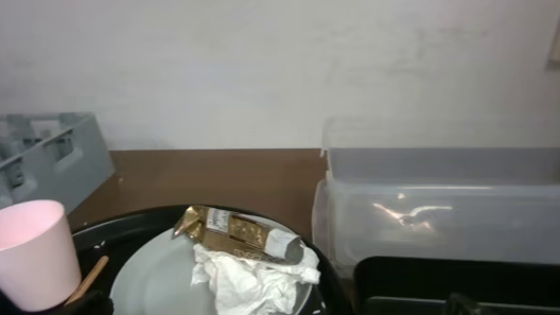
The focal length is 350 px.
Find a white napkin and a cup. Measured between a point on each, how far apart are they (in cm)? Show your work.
White napkin: pixel (252, 285), depth ≈ 28.8 cm
Cup: pixel (21, 251), depth ≈ 27.9 cm
Gap across the image ≈ 19.1 cm
Depth gap = 28.8 − 27.9 = 0.9 cm
Straight-line distance = √(gap across the image² + depth gap²) = √(19.1² + 0.9²) = 19.1 cm
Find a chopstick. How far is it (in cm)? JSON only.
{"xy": [90, 279], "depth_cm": 35.0}
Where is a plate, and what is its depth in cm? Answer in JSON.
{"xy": [165, 313], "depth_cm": 31.1}
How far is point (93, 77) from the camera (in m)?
0.61
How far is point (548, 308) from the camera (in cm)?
28.9
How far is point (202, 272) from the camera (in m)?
0.35
